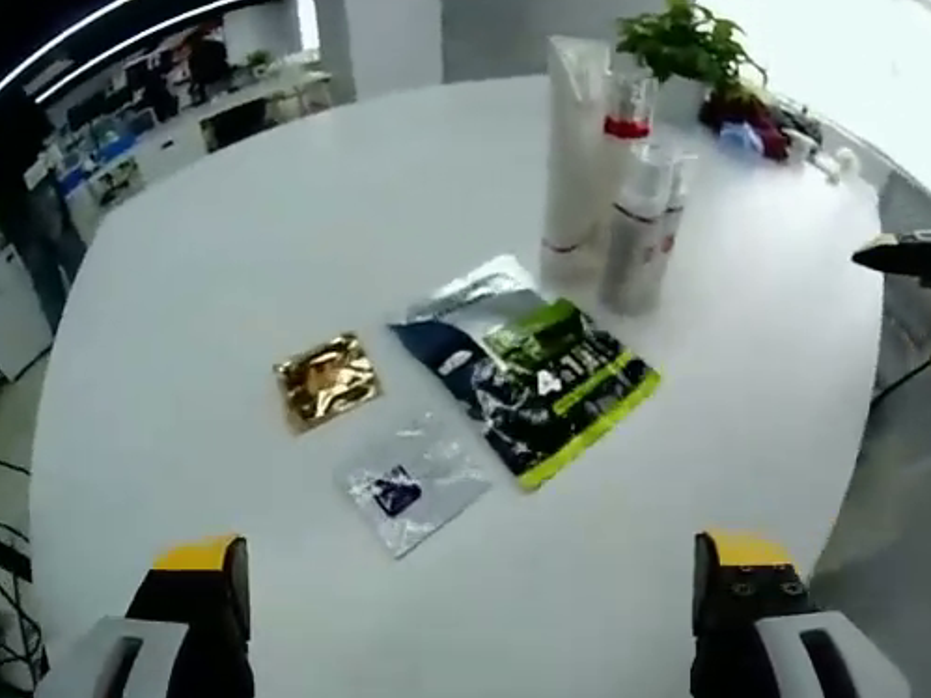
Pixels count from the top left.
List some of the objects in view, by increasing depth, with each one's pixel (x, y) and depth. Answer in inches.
1. white squeeze tube: [577, 68]; 6.8 in
2. clear plastic packet: [418, 476]; 8.0 in
3. black green packet: [541, 381]; 9.3 in
4. white squeeze tube: [629, 273]; 9.6 in
5. gold foil packet: [325, 381]; 9.7 in

